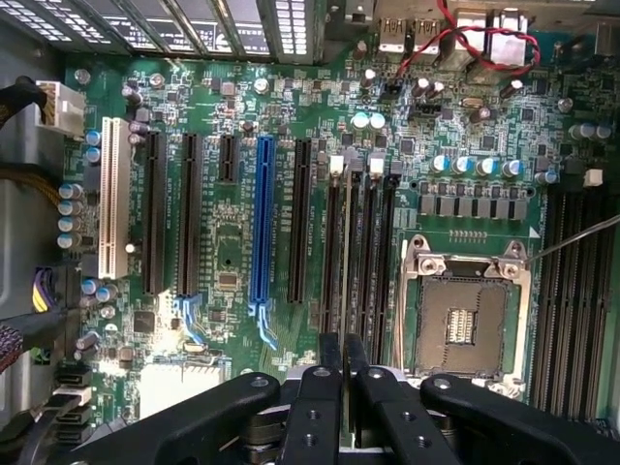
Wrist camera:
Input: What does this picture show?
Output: It shows a black gripper over a green computer motherboard with expansion slots, memory slots and a processor socket, inside a metal case.
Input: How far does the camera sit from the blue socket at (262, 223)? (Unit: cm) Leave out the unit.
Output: 20.6
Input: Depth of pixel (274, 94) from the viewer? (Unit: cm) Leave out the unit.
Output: 21.0
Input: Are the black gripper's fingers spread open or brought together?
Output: The gripper's fingers are brought together, nearly or fully closed.
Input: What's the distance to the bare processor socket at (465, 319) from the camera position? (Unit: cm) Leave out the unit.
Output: 21.7
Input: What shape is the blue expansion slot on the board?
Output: The blue slot is a long, narrow rectangle.
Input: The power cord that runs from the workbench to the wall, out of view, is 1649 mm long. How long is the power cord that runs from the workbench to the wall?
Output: The power cord is 1649 mm long.
